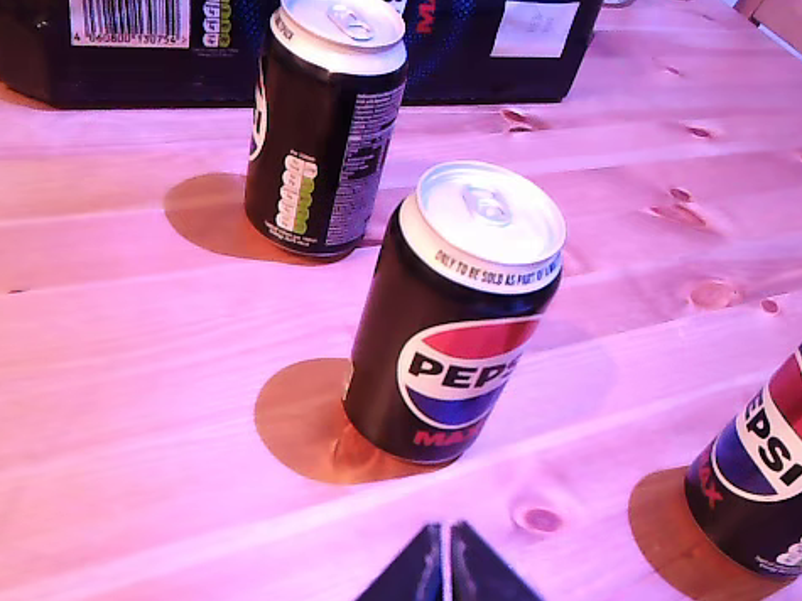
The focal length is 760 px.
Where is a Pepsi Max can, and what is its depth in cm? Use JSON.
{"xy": [470, 257], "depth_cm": 24.8}
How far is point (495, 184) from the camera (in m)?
0.277
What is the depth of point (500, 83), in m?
0.542
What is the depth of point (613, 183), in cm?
52.6
